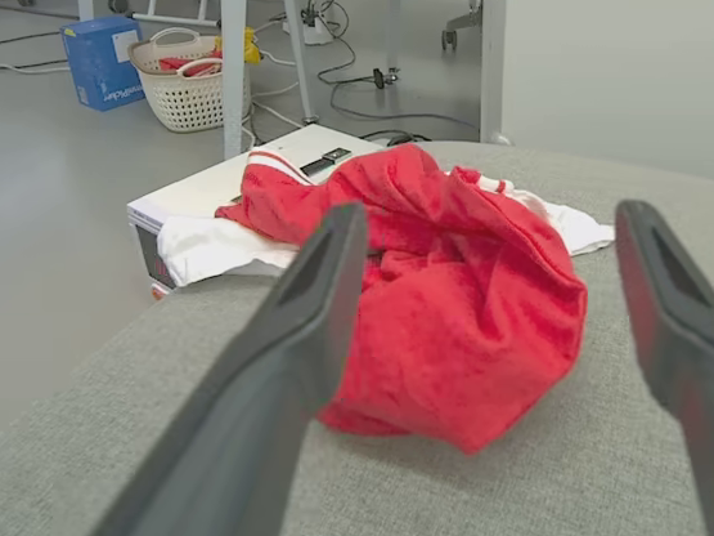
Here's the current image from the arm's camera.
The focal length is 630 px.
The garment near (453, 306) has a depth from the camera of 9.8 inches.
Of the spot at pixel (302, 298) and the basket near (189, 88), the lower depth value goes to the spot at pixel (302, 298).
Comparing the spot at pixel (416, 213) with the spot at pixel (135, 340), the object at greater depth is the spot at pixel (135, 340).
